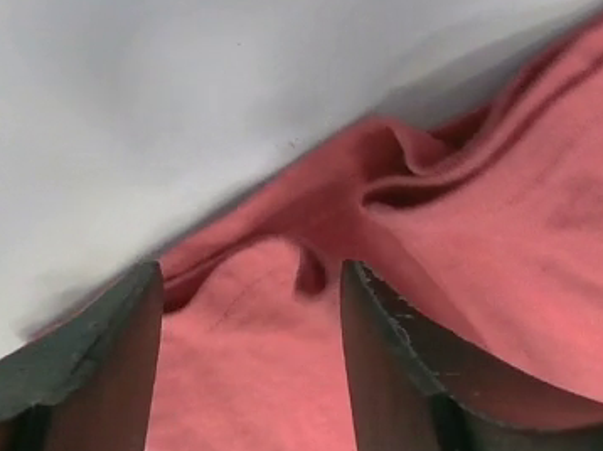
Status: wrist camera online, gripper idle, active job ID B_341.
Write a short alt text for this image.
Two dark gripper fingers reach over a creased red cloth lying on a pale surface.
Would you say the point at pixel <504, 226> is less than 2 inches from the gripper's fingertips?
no
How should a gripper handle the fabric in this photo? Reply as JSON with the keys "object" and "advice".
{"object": "red fabric", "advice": "Pinch a raised fold gently and lift slowly so the cloth does not slip or bunch up more."}
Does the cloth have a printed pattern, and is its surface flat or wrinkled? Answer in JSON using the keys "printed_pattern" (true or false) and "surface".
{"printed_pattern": false, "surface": "wrinkled"}
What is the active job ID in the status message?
B_341
